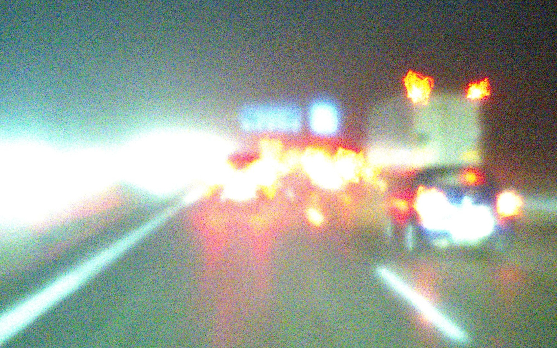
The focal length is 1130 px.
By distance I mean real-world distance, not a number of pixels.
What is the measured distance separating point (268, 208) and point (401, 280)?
50.4ft

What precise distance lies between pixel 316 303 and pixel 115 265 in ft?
17.0

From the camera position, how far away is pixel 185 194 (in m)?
29.5

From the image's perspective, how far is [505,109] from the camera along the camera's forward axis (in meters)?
41.0

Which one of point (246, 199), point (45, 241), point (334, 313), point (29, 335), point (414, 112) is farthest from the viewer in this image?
point (414, 112)

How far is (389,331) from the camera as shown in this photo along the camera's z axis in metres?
10.1

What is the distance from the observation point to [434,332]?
32.7 feet

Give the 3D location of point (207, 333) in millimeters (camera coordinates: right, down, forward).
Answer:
(-622, 1392, 9888)

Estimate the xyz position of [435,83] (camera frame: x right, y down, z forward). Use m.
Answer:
(5.70, -3.28, 41.00)

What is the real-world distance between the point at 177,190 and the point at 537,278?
616 inches

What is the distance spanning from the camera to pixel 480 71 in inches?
1612

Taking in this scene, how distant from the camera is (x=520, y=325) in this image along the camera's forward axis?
1036 centimetres

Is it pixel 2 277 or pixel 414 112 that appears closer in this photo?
pixel 2 277

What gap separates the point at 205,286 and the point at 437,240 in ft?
13.1

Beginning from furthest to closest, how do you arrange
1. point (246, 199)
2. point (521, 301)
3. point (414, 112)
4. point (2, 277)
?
point (414, 112)
point (246, 199)
point (2, 277)
point (521, 301)

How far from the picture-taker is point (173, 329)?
9.82m

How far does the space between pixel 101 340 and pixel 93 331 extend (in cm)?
88

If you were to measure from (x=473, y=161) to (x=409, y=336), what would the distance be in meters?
31.9

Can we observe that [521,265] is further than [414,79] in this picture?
No

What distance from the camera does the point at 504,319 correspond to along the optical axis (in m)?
10.8

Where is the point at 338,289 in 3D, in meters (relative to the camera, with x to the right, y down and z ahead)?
(0.70, 1.36, 13.31)

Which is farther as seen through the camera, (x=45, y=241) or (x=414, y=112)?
(x=414, y=112)

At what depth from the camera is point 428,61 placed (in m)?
40.9
